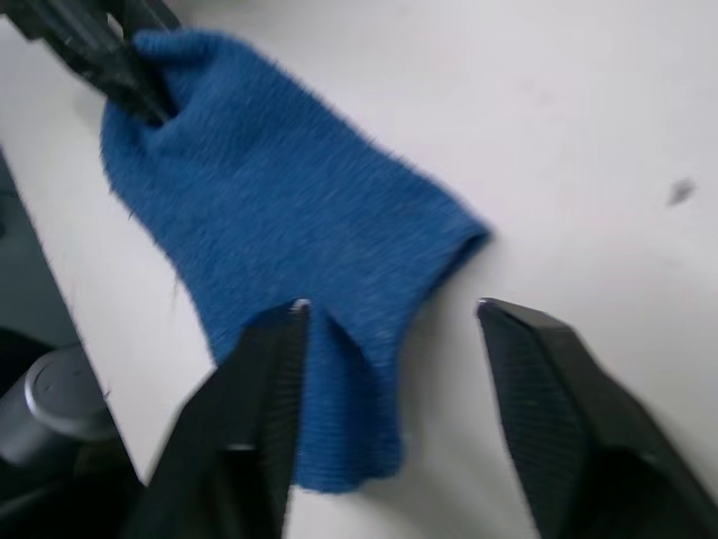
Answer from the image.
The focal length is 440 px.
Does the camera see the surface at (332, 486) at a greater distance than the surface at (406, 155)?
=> No
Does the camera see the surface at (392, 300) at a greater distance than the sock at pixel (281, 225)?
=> No
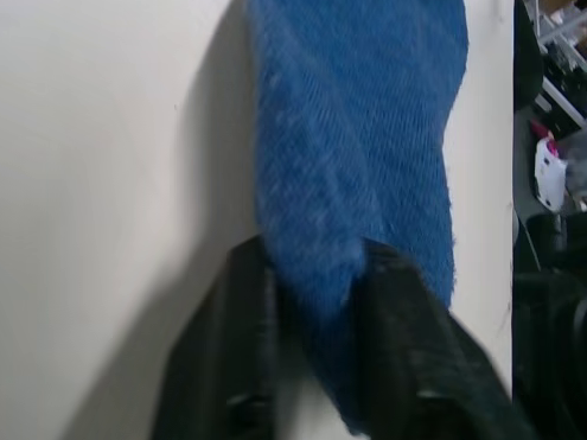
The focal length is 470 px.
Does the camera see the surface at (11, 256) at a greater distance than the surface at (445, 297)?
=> No
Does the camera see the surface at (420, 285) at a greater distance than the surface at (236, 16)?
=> No
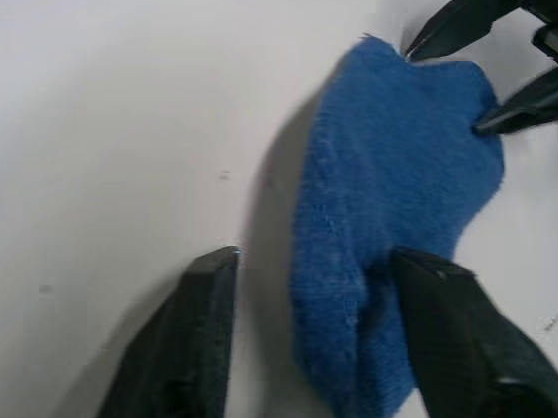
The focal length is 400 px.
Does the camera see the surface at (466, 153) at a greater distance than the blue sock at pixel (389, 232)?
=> Yes
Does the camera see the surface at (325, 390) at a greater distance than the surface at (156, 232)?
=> No
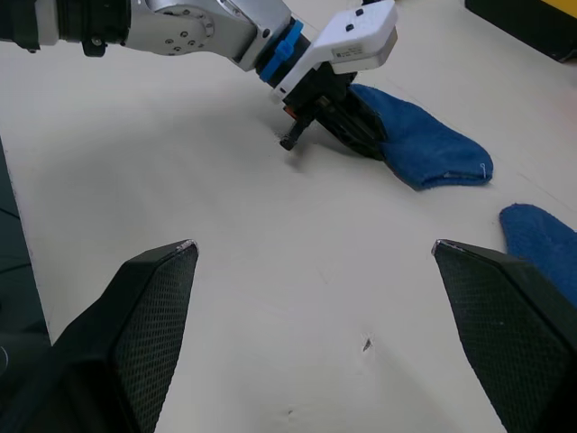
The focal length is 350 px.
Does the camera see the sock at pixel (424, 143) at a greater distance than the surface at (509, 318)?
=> Yes
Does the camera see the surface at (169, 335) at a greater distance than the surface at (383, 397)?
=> No
